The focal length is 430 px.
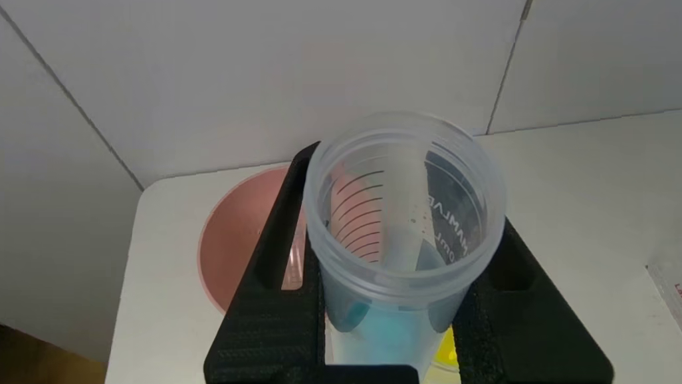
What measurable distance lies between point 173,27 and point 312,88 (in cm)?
12.9

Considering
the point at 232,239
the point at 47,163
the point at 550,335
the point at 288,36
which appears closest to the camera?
the point at 550,335

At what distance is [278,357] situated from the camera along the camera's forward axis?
6.8 centimetres

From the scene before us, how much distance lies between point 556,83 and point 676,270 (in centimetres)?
20.3

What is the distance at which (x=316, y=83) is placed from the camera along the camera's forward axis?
1.290 ft

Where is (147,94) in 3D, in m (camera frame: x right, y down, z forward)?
(-0.173, -0.087, 0.377)

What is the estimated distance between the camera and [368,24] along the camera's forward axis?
1.137 feet

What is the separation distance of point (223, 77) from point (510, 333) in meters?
0.351

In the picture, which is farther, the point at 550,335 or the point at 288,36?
the point at 288,36

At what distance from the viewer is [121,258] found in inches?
24.76

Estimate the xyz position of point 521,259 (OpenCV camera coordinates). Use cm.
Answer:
(3.6, 1.3, 8.7)

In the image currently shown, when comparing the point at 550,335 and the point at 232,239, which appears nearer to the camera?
the point at 550,335

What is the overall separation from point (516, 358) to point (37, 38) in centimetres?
38.4

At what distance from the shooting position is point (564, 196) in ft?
1.447

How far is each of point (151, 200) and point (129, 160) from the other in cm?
5.2

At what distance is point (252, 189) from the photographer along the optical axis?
390 mm

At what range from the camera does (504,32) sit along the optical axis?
371 mm

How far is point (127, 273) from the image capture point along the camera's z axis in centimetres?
44.0

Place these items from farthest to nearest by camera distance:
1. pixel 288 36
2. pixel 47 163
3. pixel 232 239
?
pixel 47 163 → pixel 232 239 → pixel 288 36

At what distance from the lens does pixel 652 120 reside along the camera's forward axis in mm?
484

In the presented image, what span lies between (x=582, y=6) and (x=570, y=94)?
0.373 feet

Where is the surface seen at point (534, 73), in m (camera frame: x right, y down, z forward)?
(0.192, -0.117, 0.417)

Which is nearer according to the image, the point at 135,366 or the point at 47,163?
the point at 135,366
